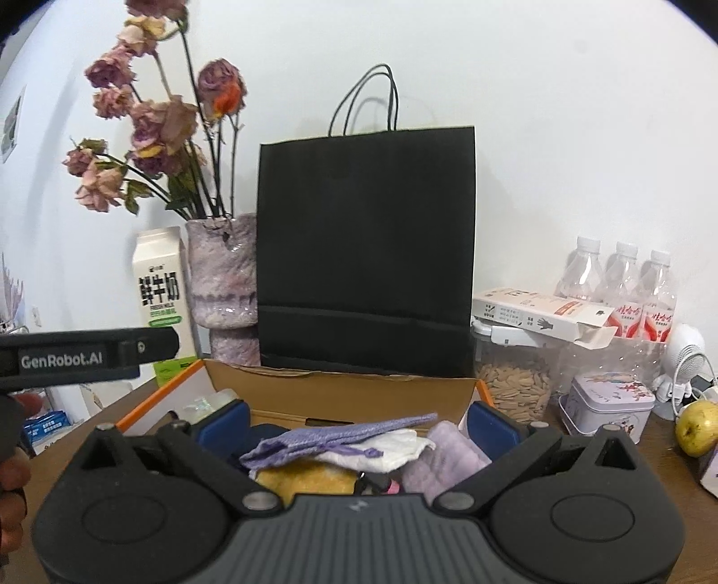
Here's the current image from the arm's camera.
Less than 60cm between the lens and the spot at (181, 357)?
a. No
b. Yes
b.
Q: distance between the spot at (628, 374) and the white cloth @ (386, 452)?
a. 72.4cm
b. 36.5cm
b.
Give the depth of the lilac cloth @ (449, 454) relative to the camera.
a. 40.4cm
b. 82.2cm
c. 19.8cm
c.
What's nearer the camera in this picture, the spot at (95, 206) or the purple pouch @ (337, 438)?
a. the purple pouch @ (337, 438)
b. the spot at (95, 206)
a.
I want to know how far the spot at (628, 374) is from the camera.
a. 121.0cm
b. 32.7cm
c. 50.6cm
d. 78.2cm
b.
